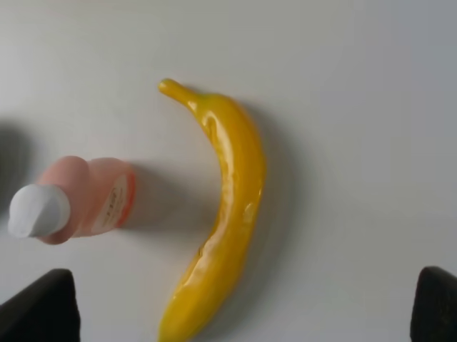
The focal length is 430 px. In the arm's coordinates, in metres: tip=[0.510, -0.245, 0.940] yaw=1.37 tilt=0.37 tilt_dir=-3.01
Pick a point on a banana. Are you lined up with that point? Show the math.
Banana: at (233, 192)
Going straight down, the gripper lands at: (257, 201)
Gap right in the image ≈ -0.017 m
Gap up in the image ≈ 0.008 m
Image right, in the arm's axes = (cos(yaw), sin(yaw)) = (cos(1.37), sin(1.37)) = (0.199, 0.980)
Image up, in the arm's axes = (-sin(yaw), cos(yaw)) = (-0.980, 0.199)
Move = gap right · image right + gap up · image up = -0.017 · (0.199, 0.980) + 0.008 · (-0.980, 0.199) = (-0.011, -0.015) m
Goal = tip + move = (0.510, -0.245) + (-0.011, -0.015) = (0.499, -0.260) m
Length of the move = √((-0.011)² + (-0.015)²) = 0.019 m
Lined up (within 0.02 m)? 0.019 < 0.02, so yes
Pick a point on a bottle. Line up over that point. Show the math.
Bottle: at (79, 199)
Going straight down, the gripper lands at: (257, 201)
Gap right in the image ≈ -0.099 m
Gap up in the image ≈ 0.008 m
Image right, in the arm's axes = (cos(yaw), sin(yaw)) = (cos(1.37), sin(1.37)) = (0.199, 0.980)
Image up, in the arm's axes = (-sin(yaw), cos(yaw)) = (-0.980, 0.199)
Move = gap right · image right + gap up · image up = -0.099 · (0.199, 0.980) + 0.008 · (-0.980, 0.199) = (-0.028, -0.095) m
Goal = tip + move = (0.510, -0.245) + (-0.028, -0.095) = (0.482, -0.340) m
Length of the move = √((-0.028)² + (-0.095)²) = 0.099 m
Lined up before the move (within 0.02 m)? 0.099 ≥ 0.02, so no
